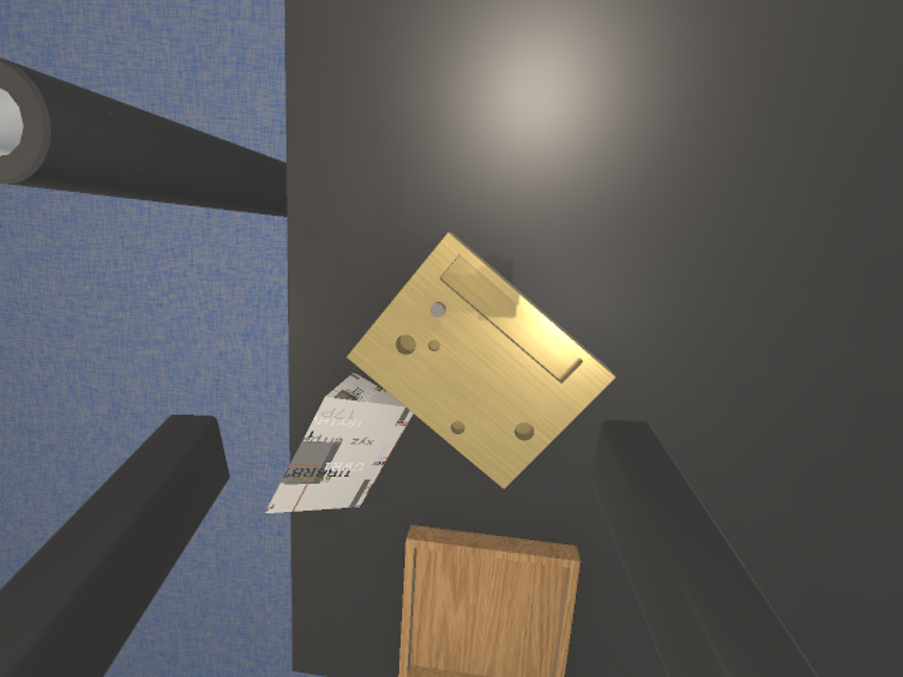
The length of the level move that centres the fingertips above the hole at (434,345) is 3 cm.
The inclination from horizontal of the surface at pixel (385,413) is 47°.
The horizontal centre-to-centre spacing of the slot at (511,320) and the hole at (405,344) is 8 cm.
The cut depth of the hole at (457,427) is 1 cm.
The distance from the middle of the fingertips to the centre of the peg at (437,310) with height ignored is 2 cm.
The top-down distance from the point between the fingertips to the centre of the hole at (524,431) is 9 cm.
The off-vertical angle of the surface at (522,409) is 90°.
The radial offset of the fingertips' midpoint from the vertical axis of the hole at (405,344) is 5 cm.
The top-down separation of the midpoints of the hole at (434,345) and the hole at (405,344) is 2 cm.
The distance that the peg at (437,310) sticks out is 1 cm.
